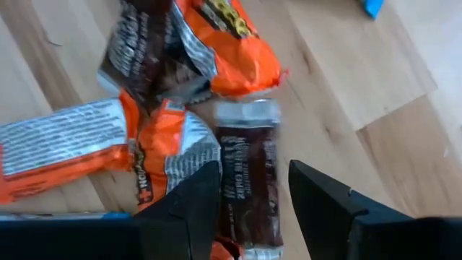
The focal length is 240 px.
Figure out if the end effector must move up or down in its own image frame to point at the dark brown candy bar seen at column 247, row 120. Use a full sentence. The gripper, to aim squarely at the dark brown candy bar seen at column 247, row 120, must move in the image up.
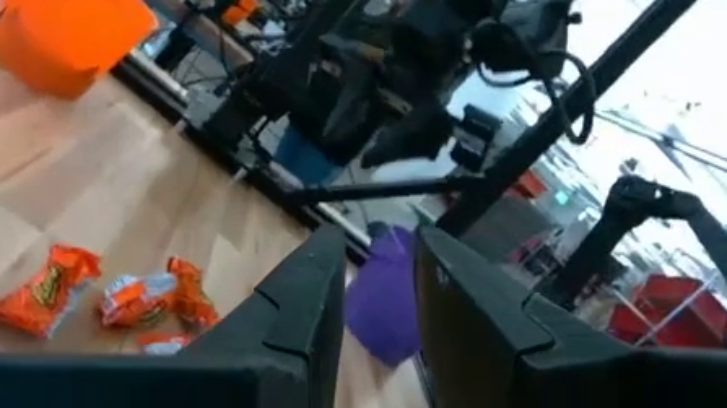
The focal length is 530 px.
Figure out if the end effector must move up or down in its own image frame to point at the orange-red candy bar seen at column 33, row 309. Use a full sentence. The gripper, to aim squarely at the orange-red candy bar seen at column 33, row 309, must move in the image down.
